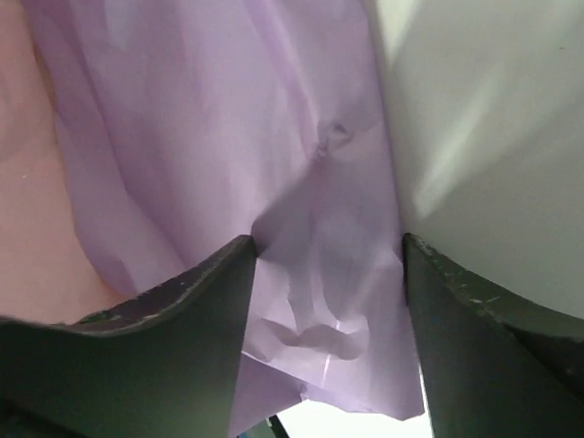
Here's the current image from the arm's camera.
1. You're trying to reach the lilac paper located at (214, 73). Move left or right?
left
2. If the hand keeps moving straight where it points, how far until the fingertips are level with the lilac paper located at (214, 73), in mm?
49mm
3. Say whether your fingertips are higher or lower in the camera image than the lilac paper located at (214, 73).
lower
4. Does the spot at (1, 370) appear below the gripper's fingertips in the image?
yes
